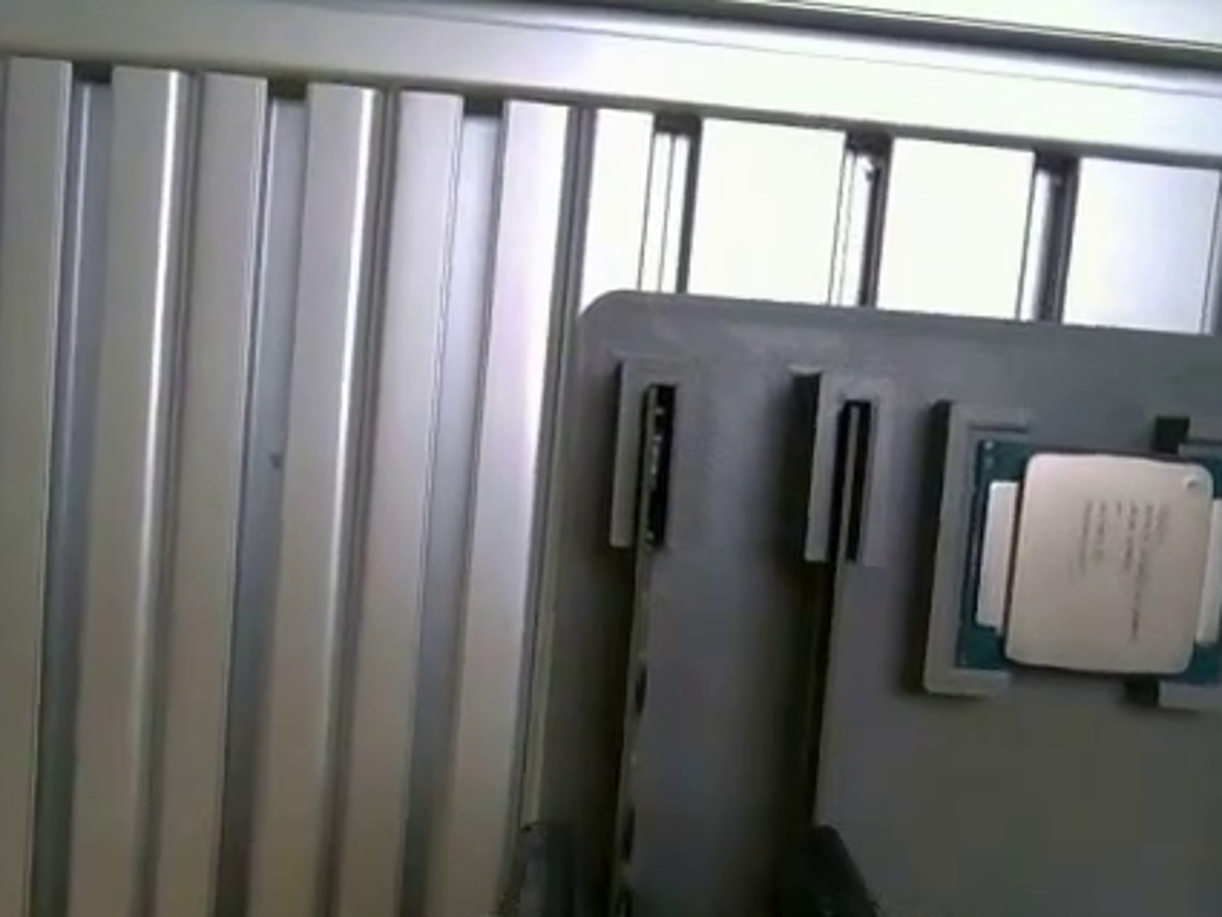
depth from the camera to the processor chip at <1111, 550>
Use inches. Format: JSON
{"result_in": 8.7}
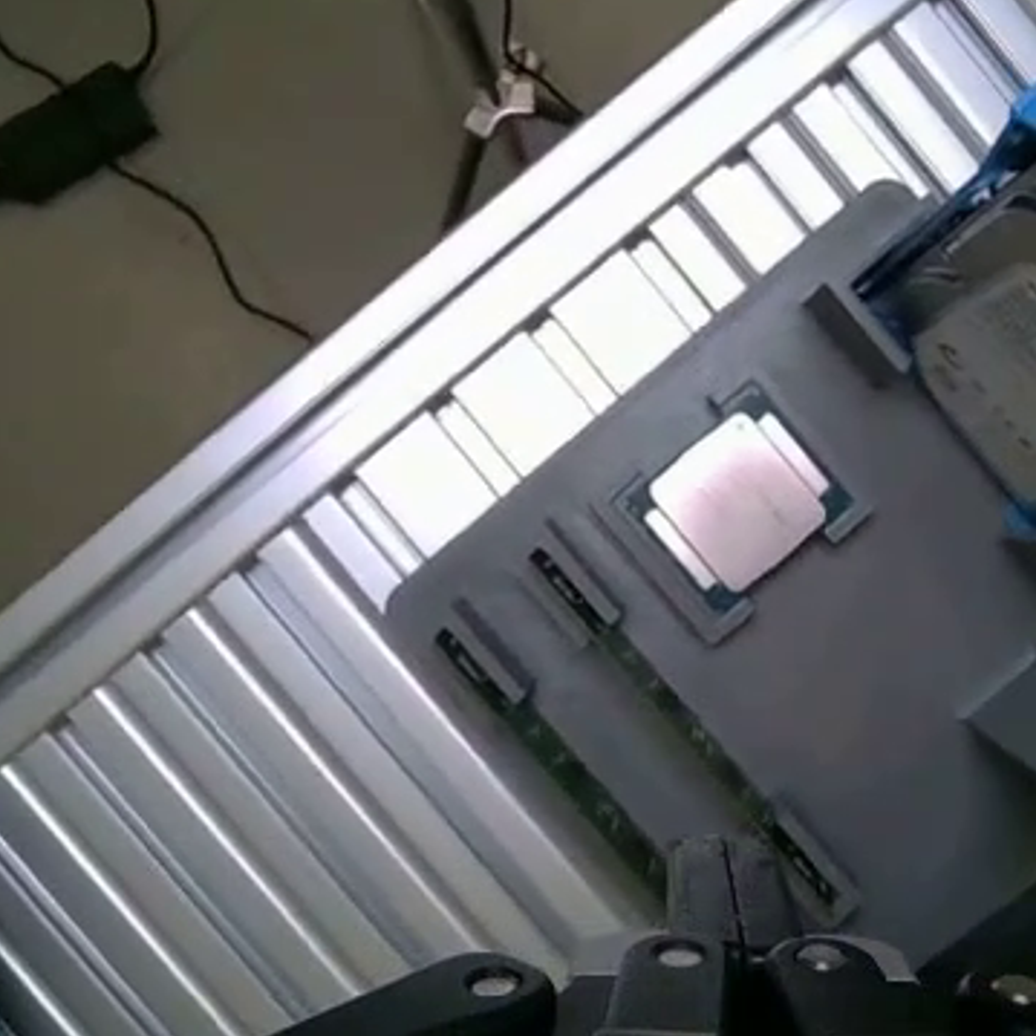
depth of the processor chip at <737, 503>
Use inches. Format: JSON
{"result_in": 13.2}
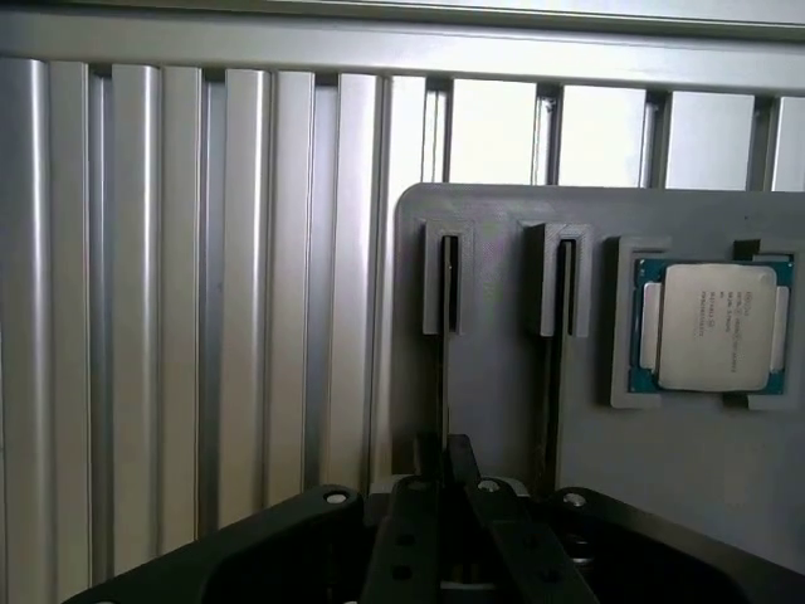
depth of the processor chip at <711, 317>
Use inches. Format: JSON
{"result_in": 6.3}
